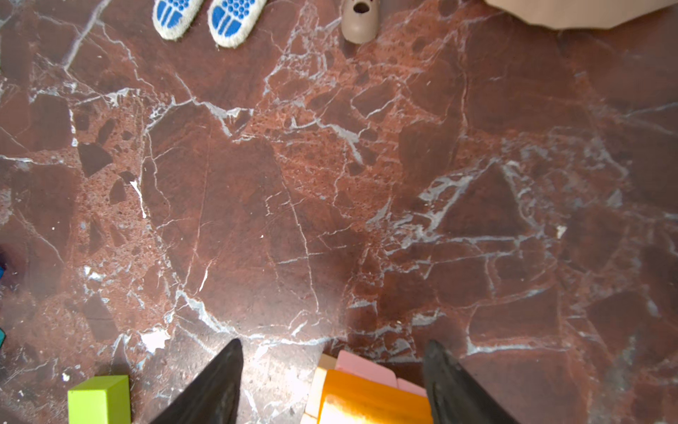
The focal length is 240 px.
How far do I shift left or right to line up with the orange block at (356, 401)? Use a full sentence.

To be in line with the orange block at (356, 401), the fingertips should slide 0.5 in to the right.

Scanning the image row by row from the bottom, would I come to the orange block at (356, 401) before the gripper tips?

Yes.

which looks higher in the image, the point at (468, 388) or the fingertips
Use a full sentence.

In the image, the fingertips appear higher than the point at (468, 388).

